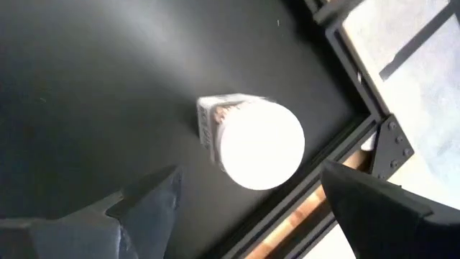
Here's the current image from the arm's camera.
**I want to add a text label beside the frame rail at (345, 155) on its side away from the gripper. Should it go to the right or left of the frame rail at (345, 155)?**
right

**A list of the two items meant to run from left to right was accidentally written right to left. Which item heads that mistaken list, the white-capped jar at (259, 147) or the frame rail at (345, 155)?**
the frame rail

